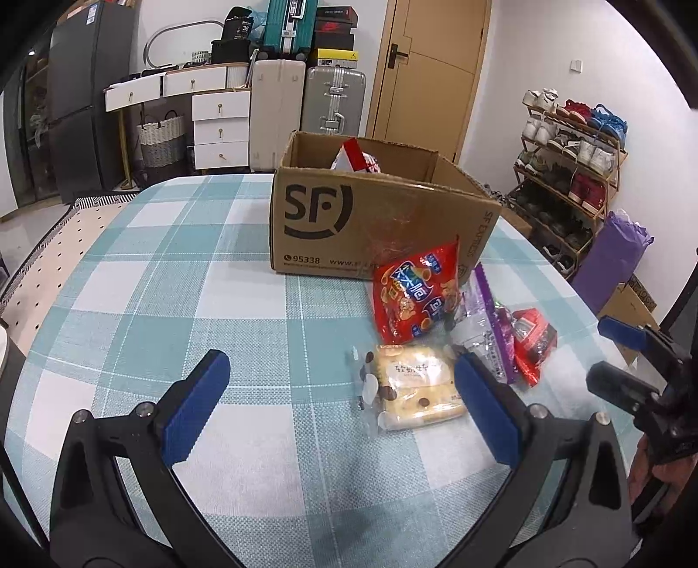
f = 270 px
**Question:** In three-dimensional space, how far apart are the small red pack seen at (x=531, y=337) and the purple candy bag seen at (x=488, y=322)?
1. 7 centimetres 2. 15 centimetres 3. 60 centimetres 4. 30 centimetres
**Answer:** 1

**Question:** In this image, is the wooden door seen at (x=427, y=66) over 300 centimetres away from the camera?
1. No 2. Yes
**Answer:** 1

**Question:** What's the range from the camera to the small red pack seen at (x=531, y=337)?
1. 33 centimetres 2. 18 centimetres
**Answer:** 2

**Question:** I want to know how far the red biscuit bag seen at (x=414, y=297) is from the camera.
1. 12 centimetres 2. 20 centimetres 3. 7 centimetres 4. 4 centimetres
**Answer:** 2

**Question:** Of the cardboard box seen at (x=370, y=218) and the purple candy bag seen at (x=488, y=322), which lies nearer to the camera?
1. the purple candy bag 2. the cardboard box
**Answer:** 1

